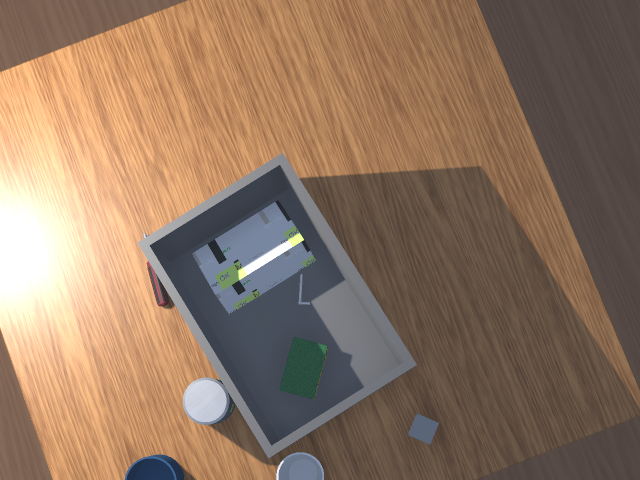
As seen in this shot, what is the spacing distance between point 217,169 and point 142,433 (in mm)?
461

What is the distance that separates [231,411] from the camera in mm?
2063

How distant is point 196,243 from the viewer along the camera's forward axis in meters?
2.114

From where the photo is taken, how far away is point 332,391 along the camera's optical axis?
82.41 inches

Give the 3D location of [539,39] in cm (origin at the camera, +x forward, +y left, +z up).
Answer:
(299.5, -52.0, 47.5)

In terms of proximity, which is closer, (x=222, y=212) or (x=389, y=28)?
(x=222, y=212)

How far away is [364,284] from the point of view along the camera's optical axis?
1897 mm

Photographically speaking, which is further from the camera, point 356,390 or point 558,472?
point 558,472

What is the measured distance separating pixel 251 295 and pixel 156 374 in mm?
216

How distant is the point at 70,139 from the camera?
216.7 centimetres

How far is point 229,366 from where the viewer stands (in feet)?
6.563

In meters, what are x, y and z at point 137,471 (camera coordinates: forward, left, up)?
(2.085, 0.301, -0.382)

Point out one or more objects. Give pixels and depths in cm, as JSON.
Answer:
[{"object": "cube", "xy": [423, 428], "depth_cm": 204.6}, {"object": "box", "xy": [253, 257], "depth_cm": 203.3}]

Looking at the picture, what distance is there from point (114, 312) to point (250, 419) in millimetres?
376

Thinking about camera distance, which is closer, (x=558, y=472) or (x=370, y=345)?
(x=370, y=345)

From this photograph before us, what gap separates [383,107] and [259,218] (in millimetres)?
294

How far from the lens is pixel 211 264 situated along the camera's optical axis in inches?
80.72

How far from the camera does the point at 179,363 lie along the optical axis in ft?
6.924
